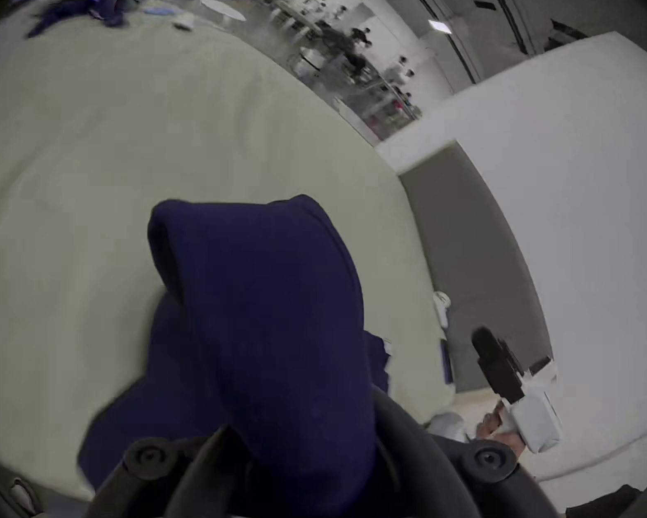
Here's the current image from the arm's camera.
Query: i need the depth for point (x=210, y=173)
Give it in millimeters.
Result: about 298 millimeters
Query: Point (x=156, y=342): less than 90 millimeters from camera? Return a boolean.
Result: false
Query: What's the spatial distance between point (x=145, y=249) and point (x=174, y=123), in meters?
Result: about 0.216 meters
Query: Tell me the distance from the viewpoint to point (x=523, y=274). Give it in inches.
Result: about 24.8 inches
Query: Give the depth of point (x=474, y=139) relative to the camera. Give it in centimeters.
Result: about 100.6 centimeters
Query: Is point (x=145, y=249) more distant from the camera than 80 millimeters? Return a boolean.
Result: true
